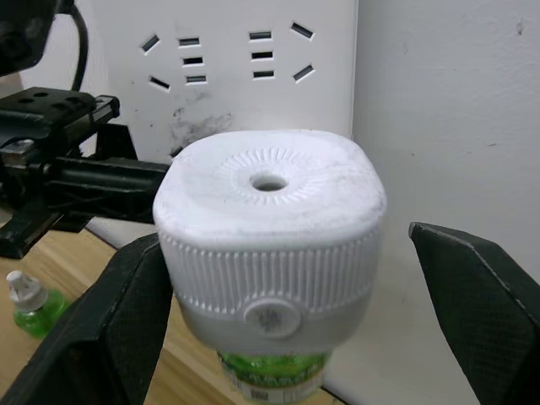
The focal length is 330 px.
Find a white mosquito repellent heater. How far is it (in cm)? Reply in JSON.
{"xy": [268, 212], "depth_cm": 7.1}
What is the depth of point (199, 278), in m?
0.07
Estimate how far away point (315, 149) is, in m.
0.10
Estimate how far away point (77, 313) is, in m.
0.06
